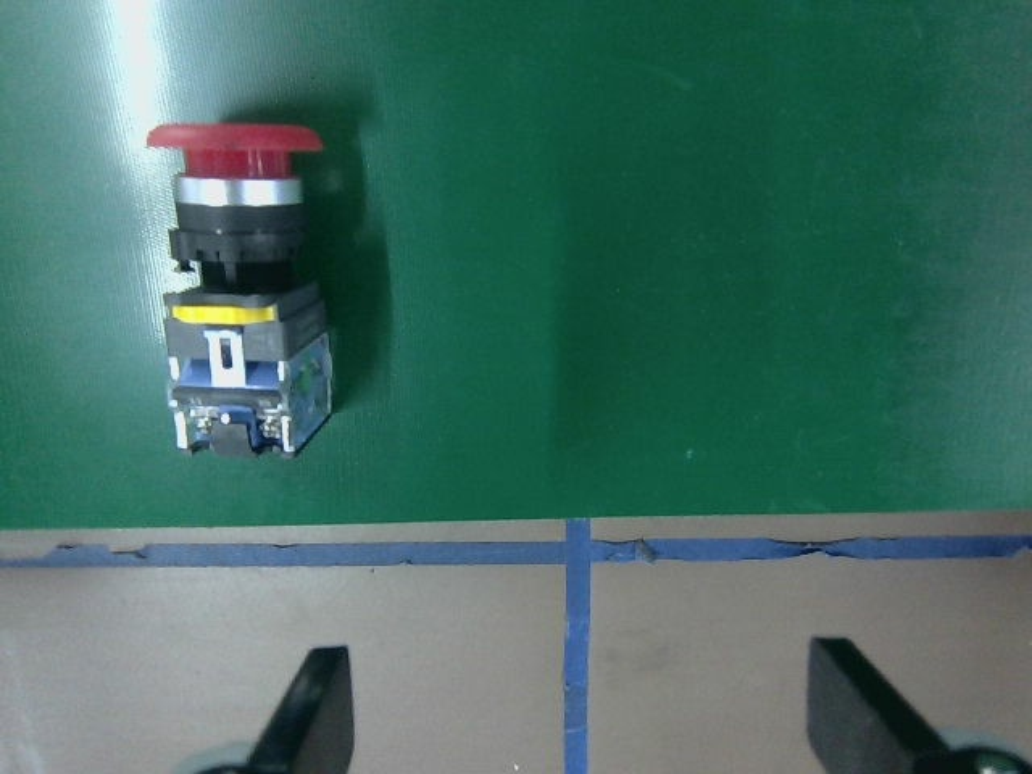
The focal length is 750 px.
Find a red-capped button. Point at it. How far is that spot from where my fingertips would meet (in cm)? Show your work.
Where the fingertips would meet: pixel (574, 657), depth ≈ 16.0 cm
Red-capped button: pixel (231, 152), depth ≈ 17.0 cm
Ahead = object depth - fingertip depth = 17.0 - 16.0 = 1.0 cm
Right of the fingertips ≈ -7.7 cm
Down from the fingertips ≈ -11.1 cm
Total distance = √(ahead² + right² + down²) = √(1.0² + (-7.7)² + (-11.1)²) = 13.5 cm
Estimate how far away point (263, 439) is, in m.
0.184
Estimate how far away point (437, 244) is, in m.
0.200
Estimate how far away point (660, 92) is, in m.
0.190
